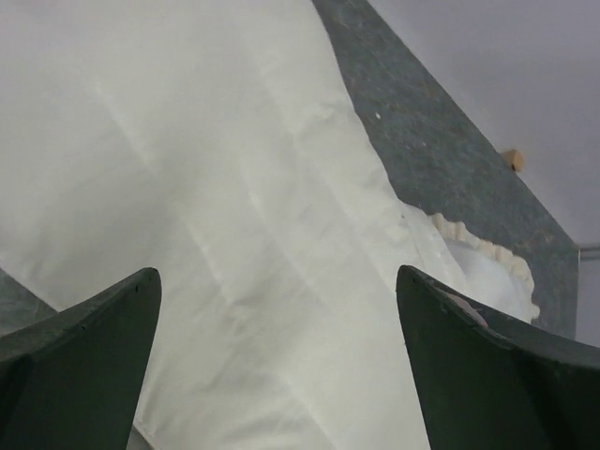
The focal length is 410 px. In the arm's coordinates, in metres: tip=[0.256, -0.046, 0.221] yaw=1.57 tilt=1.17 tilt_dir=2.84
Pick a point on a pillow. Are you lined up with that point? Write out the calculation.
Pillow: at (161, 141)
Where the gripper would land if it went straight down: (156, 290)
Error right in the image ≈ -0.004 m
Error up in the image ≈ 0.099 m
Image right, in the arm's axes = (cos(yaw), sin(yaw)) = (cos(1.57), sin(1.57)) = (0.001, 1.000)
Image up, in the arm's axes = (-sin(yaw), cos(yaw)) = (-1.000, 0.001)
Move = error right × image right + error up × image up = -0.004 × (0.001, 1.000) + 0.099 × (-1.000, 0.001) = (-0.099, -0.004) m
Target = tip + move = (0.256, -0.046) + (-0.099, -0.004) = (0.157, -0.050) m
Length of the move = √((-0.099)² + (-0.004)²) = 0.099 m
Lined up (within 0.02 m)? 0.099 ≥ 0.02, so no
